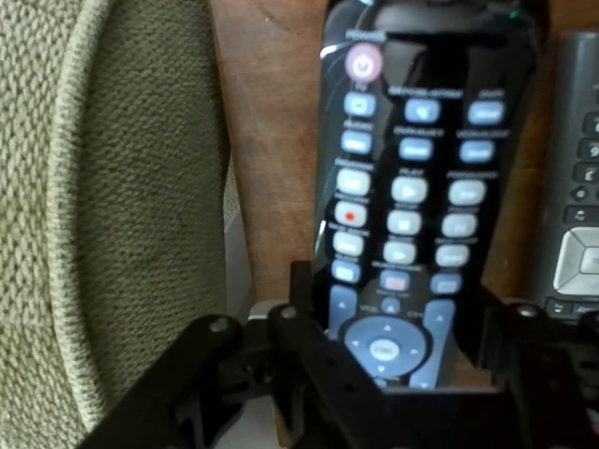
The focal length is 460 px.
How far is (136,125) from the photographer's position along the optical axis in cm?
16.6

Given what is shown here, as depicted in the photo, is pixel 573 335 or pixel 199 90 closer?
pixel 573 335

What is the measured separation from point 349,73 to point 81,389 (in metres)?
0.125

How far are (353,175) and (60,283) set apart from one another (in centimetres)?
9.3

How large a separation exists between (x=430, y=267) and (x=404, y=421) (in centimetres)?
6.0

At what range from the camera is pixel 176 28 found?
195 millimetres

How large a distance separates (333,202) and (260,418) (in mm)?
210

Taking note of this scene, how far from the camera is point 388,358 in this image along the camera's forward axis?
0.147 metres

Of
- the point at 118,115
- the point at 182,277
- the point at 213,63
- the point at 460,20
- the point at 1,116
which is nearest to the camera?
the point at 460,20

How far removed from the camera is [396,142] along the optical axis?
4.58 inches

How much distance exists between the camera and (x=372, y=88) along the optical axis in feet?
0.367

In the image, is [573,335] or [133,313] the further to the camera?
[133,313]

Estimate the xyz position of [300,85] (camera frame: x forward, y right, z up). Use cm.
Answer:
(21.3, 0.0, 6.5)

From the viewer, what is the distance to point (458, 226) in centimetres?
12.5

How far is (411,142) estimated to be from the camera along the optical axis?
0.116 m

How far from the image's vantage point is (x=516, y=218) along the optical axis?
0.226m

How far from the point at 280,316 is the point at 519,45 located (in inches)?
3.41

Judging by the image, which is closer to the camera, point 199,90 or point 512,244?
point 199,90

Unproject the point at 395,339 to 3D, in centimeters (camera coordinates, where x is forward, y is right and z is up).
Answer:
(14.4, 3.0, -3.6)

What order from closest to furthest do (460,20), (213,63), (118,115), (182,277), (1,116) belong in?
(460,20)
(1,116)
(118,115)
(182,277)
(213,63)

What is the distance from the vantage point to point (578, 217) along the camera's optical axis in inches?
7.73

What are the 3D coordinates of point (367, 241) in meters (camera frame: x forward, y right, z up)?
(0.131, 0.019, -0.005)

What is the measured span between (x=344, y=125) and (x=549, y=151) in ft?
0.409
